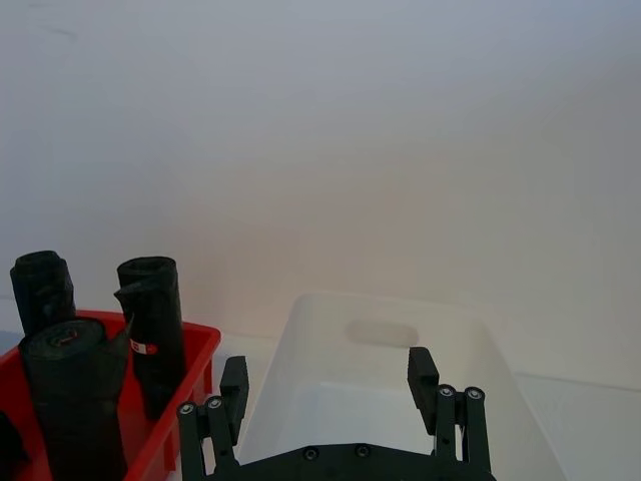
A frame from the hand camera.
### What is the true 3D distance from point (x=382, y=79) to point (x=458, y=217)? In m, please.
approx 0.171 m

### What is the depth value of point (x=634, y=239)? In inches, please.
About 16.7 in.

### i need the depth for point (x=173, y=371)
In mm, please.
Estimated at 365 mm.

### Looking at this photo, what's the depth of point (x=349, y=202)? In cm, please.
It's about 44.9 cm away.

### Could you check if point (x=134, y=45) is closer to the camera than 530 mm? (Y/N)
Y

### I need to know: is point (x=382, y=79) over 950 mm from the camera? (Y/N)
N

